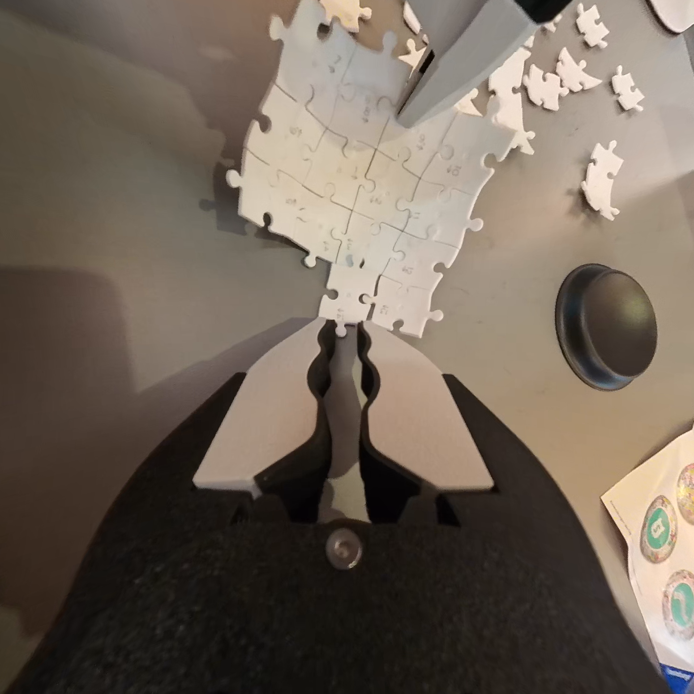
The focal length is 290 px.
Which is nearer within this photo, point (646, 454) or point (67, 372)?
point (67, 372)

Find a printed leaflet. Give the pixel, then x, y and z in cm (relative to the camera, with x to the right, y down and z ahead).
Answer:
(661, 525), at (22.2, 12.6, 20.6)

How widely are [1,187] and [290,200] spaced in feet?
0.355

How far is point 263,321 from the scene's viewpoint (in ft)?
0.450

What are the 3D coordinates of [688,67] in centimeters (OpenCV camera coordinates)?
(33.0, -27.0, 28.2)

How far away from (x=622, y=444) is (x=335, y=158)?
0.261m

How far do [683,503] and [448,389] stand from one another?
0.896ft

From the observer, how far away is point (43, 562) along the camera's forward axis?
0.105 meters

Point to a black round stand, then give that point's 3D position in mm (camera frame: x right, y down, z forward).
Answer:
(609, 326), at (174, -13, 193)

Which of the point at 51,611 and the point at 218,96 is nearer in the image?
the point at 51,611

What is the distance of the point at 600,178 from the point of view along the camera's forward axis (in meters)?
0.220

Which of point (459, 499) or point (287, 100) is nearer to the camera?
point (459, 499)

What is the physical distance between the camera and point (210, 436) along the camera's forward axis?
0.073 m

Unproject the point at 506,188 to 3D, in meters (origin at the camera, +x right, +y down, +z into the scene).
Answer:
(0.106, -0.106, 0.194)

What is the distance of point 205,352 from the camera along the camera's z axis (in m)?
0.128

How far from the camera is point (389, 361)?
3.91 inches

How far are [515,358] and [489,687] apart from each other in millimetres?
174

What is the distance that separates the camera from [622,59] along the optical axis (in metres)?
0.249

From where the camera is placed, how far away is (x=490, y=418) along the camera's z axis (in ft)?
0.259
